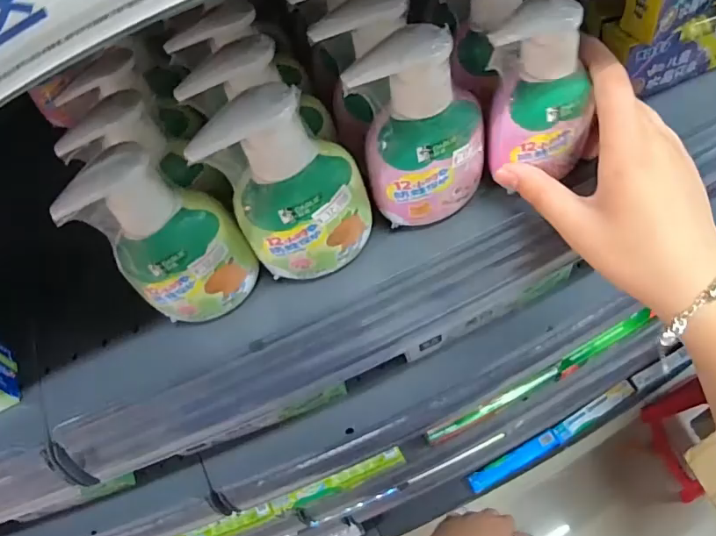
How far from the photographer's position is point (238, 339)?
0.287 m

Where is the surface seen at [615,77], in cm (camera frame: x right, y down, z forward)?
(12.1, -9.1, 22.6)

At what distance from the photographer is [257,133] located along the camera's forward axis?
7.87 inches

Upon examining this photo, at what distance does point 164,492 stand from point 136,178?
0.409 metres

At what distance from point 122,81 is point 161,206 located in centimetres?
7.5

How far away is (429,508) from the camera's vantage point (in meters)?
1.263

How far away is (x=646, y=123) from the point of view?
0.235 metres

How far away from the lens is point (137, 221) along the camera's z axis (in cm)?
21.7

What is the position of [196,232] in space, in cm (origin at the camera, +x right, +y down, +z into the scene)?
(-7.3, -1.4, 23.6)

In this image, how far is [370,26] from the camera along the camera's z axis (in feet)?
0.761

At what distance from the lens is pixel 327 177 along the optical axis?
23.5 cm

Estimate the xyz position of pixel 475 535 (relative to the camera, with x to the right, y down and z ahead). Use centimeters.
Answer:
(10.2, 26.6, 47.6)

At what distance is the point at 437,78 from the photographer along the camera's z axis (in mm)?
213

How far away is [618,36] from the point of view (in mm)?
271

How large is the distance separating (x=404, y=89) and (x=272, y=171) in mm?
65
